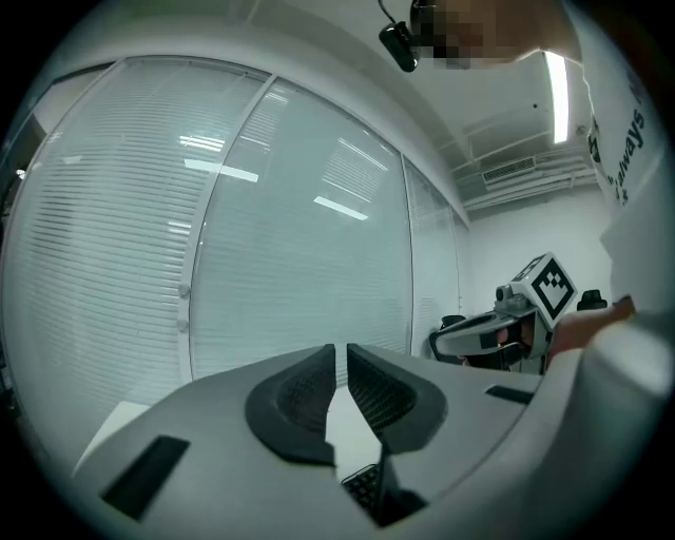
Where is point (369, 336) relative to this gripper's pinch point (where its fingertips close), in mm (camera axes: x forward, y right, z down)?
(629, 148, 294)

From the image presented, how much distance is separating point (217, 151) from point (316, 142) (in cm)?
45.9

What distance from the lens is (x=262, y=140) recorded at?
0.52m

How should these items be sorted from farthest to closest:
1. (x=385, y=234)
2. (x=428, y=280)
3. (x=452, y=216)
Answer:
(x=452, y=216), (x=428, y=280), (x=385, y=234)

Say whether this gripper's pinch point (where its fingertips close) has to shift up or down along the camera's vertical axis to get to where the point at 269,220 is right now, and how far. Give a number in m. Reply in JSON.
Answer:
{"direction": "up", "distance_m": 0.216}

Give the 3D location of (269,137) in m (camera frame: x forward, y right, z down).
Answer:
(0.542, -0.295, -0.557)

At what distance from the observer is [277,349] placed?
0.49m

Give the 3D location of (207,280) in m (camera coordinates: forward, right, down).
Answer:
(0.395, -0.390, 0.040)

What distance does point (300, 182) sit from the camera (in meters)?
0.61

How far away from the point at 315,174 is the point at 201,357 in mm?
810

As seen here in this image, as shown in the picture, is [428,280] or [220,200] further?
[428,280]

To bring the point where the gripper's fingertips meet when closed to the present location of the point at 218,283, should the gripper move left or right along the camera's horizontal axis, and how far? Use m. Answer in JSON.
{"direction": "left", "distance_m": 0.369}

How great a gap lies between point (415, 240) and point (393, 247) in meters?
0.25

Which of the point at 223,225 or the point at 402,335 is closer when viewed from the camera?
the point at 223,225

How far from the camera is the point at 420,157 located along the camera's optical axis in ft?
4.28

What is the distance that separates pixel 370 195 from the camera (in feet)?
2.78

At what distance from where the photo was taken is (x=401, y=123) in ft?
3.94

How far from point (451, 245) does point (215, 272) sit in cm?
199.0

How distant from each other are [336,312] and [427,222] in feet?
3.62

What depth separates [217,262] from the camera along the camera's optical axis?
16.50 inches

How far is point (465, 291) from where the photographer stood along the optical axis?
1.68 meters

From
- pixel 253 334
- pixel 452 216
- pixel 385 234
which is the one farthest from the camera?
pixel 452 216

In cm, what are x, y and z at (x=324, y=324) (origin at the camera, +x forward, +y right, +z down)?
(60.7, -5.4, 22.9)

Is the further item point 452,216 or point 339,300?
point 452,216

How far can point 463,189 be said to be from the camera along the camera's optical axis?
208.6 centimetres

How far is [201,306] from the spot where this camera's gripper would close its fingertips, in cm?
49.1

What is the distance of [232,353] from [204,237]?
370mm
